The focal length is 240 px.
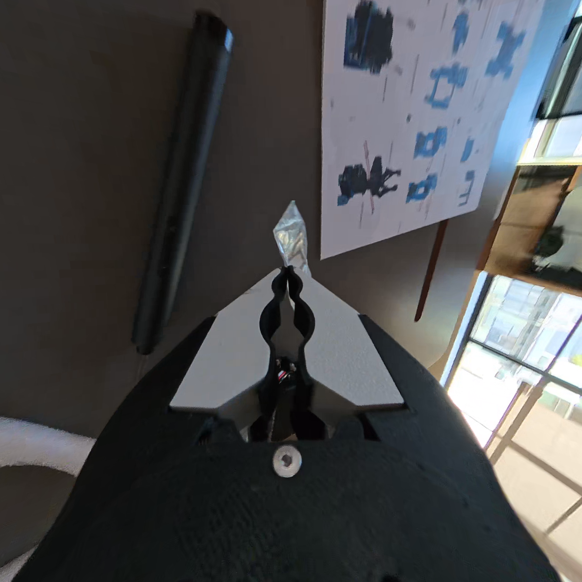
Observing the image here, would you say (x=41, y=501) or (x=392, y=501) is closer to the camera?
(x=392, y=501)

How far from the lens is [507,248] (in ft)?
7.300

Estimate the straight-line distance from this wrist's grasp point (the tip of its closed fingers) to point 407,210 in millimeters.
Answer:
170

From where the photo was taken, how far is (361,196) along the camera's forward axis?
0.674 ft

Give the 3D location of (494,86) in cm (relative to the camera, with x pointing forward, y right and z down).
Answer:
(25.3, 21.1, -21.2)

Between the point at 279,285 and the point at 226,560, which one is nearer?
the point at 226,560

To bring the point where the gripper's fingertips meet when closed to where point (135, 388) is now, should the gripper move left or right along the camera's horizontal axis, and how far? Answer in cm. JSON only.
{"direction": "left", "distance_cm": 4.2}

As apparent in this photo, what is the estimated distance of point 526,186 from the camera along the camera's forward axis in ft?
6.631

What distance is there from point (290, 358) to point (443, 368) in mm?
4048

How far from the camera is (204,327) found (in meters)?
0.090

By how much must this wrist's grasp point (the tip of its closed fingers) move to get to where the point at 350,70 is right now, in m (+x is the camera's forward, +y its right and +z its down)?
(0.003, 0.040, -0.127)

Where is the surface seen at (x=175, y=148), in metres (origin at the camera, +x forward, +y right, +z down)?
(0.111, -0.053, -0.065)

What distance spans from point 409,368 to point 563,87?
2.341 m

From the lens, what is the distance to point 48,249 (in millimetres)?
106

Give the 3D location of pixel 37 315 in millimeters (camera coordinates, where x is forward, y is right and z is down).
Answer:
(112, -117, 11)

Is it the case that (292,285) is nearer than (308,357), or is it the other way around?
(308,357)

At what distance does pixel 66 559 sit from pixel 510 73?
0.442m

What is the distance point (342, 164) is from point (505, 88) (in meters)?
0.249

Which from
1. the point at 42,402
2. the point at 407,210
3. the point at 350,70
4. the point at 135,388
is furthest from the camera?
the point at 407,210

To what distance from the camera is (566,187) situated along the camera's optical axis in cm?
184.9

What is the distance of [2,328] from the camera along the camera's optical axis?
107mm

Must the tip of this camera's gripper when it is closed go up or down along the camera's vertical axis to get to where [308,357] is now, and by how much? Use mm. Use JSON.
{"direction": "down", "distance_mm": 34}

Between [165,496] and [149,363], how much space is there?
12.5cm

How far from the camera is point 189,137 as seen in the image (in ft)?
0.361

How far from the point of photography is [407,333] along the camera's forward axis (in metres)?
0.371

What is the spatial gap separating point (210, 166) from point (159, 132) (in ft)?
0.085

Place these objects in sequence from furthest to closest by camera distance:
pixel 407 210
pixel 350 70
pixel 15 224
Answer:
1. pixel 407 210
2. pixel 350 70
3. pixel 15 224
